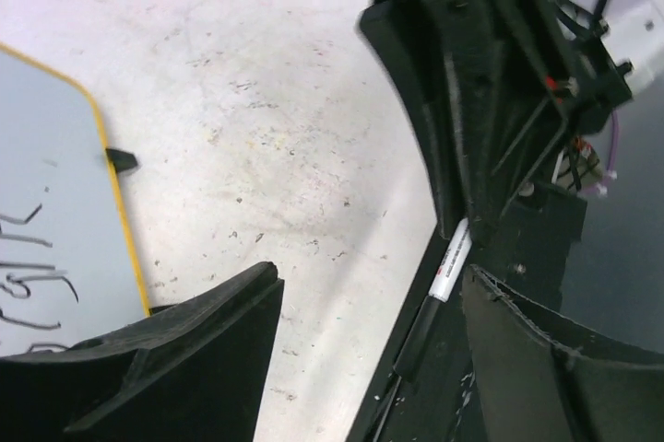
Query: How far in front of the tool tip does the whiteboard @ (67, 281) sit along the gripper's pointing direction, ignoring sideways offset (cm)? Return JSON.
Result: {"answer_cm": 5.9}
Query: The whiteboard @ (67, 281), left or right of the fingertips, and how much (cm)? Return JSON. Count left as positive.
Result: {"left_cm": 21.3}
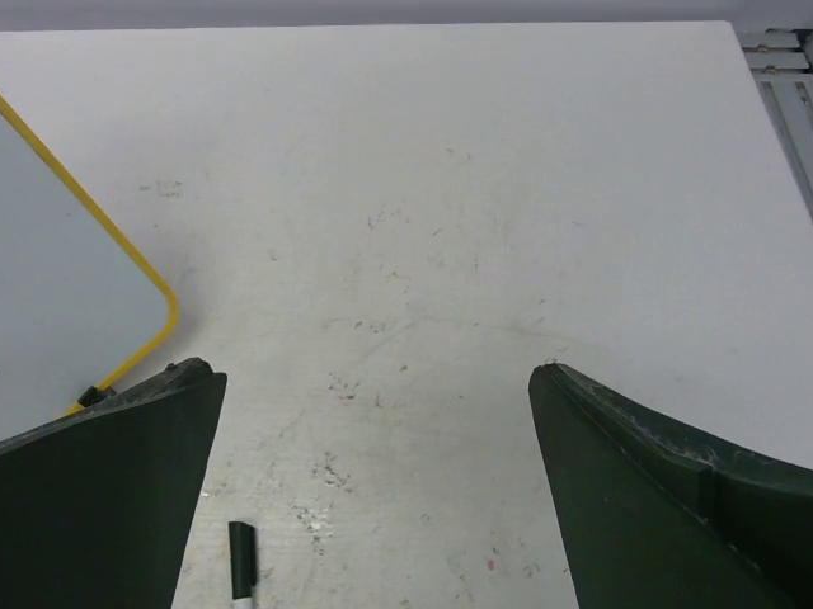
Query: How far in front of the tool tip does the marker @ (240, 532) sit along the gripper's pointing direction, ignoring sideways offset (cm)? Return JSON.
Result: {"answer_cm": 2.3}
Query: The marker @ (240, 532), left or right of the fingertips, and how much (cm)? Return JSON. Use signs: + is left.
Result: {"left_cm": 8.2}
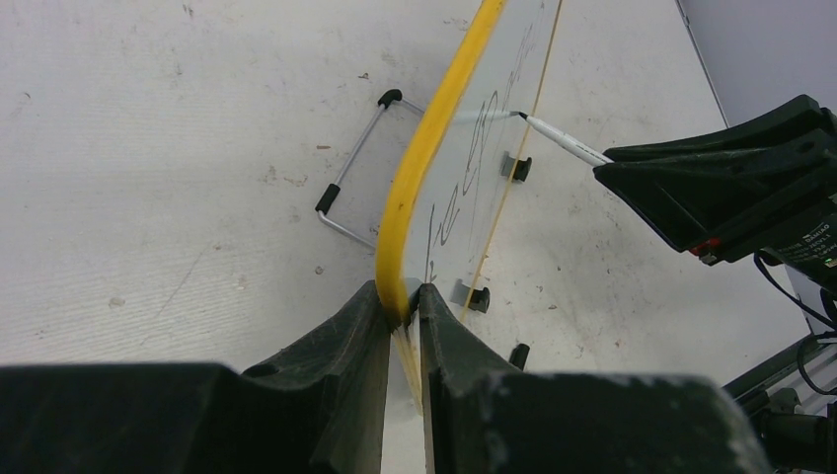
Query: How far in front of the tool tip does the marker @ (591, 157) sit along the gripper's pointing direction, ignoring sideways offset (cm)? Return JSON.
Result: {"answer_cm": 15.9}
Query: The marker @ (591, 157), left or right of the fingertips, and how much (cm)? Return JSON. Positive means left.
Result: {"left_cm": -12.8}
